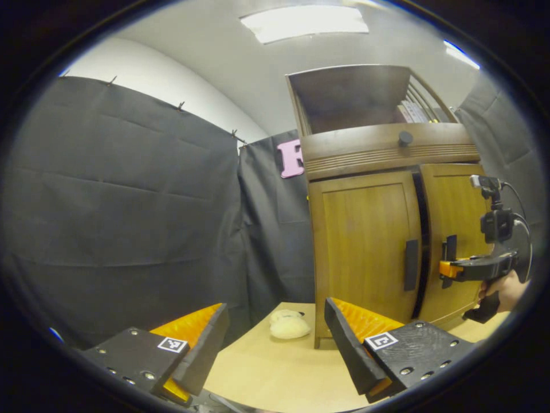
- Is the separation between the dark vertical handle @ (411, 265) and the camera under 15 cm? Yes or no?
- no
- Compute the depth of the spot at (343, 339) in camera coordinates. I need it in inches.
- ~2.8 in
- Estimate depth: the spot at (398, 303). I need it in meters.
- ~0.253 m
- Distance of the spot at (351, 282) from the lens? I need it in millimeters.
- ~301 mm
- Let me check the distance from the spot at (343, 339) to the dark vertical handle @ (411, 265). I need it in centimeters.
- ~27.8 cm
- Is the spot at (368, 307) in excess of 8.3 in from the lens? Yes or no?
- yes
